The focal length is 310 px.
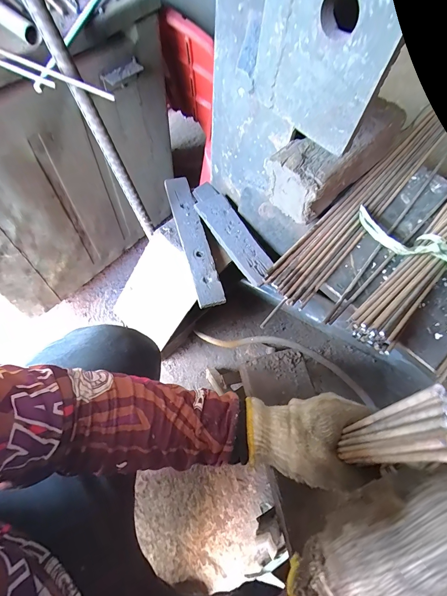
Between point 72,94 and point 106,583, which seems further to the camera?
point 72,94

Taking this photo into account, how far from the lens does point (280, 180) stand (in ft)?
1.448

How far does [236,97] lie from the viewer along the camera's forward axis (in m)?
0.463

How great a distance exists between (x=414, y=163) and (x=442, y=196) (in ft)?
0.248

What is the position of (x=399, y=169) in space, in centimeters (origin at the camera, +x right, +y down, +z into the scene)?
(29.5, -21.5, 52.3)

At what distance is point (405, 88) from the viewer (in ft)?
4.222

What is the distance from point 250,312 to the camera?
2.688 ft

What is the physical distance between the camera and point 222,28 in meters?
0.406

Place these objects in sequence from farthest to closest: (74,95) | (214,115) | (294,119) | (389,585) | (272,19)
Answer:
(214,115), (74,95), (294,119), (272,19), (389,585)

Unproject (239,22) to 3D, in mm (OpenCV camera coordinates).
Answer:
(20, -341, 387)

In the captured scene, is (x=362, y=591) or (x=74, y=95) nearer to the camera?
(x=362, y=591)

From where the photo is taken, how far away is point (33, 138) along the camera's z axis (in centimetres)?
47.5

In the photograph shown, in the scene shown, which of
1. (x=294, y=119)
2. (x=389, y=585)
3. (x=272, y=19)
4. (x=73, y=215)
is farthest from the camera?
(x=73, y=215)

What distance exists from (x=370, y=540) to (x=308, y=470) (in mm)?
128

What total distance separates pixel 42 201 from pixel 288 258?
1.425ft

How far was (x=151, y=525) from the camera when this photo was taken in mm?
628

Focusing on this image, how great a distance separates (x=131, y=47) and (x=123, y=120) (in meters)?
0.116

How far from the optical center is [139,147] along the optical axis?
66.4 centimetres

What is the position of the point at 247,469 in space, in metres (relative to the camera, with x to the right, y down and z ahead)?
(0.053, 0.371, 0.676)

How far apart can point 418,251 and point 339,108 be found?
22.2cm

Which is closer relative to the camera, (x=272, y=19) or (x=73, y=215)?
(x=272, y=19)

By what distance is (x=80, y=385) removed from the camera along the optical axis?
0.294 m

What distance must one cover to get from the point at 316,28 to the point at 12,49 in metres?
0.398
